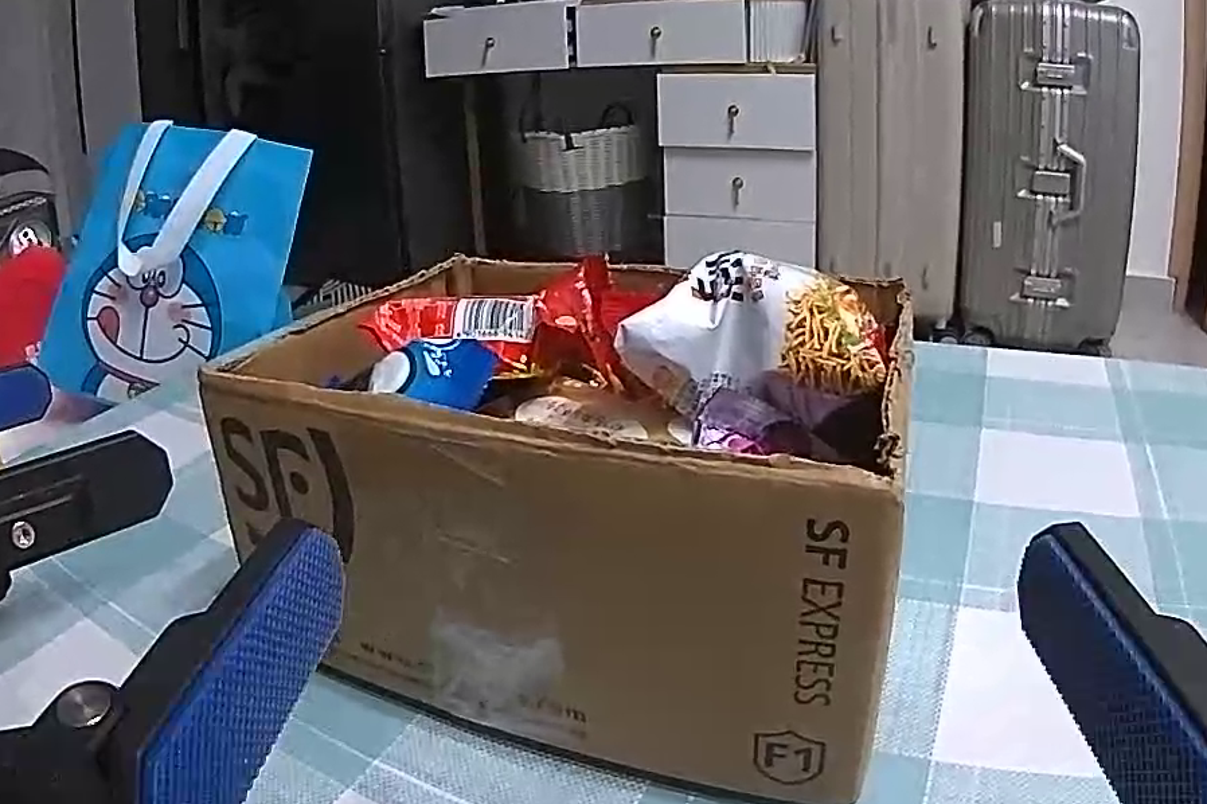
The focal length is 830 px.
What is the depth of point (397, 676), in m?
0.238
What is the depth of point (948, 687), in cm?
25.4
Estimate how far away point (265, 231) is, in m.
0.655
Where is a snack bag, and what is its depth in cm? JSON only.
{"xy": [743, 313], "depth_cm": 26.8}
